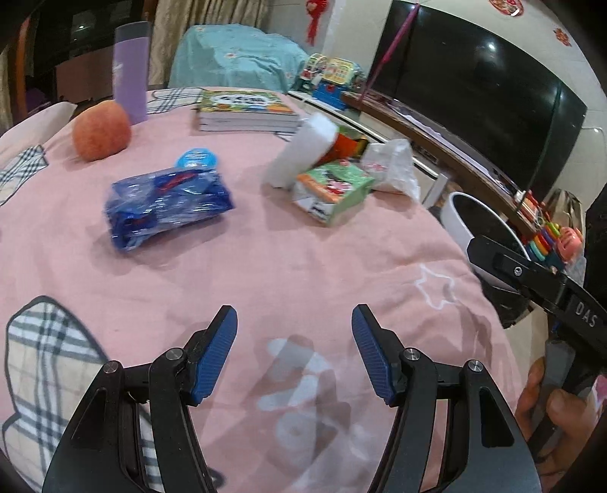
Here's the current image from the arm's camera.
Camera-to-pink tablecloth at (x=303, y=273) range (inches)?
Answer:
Roughly 6.8 inches
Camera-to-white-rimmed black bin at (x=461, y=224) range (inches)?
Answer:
Roughly 9.1 inches
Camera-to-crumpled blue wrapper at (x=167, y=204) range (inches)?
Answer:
Roughly 5.6 inches
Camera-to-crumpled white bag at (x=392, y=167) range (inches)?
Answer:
Roughly 9.7 inches
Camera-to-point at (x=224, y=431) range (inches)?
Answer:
Roughly 3.6 inches
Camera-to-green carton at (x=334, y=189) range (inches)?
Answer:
Roughly 8.0 inches
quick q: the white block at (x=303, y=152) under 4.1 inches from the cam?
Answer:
No
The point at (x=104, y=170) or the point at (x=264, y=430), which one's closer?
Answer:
The point at (x=264, y=430)
